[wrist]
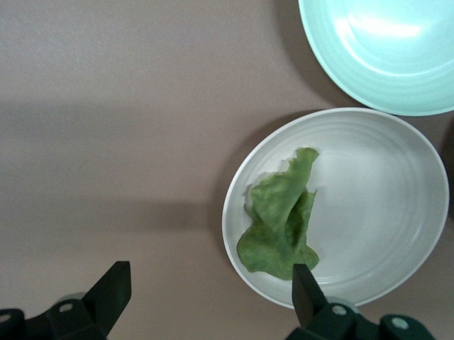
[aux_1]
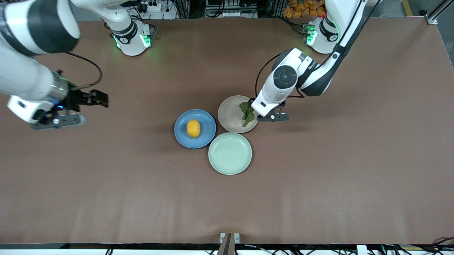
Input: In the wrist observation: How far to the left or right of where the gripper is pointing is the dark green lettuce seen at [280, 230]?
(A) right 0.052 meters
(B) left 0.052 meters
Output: A
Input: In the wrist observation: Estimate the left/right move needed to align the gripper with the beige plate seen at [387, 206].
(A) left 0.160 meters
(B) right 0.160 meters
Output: B
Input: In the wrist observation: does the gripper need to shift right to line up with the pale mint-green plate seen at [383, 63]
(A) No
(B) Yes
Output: B
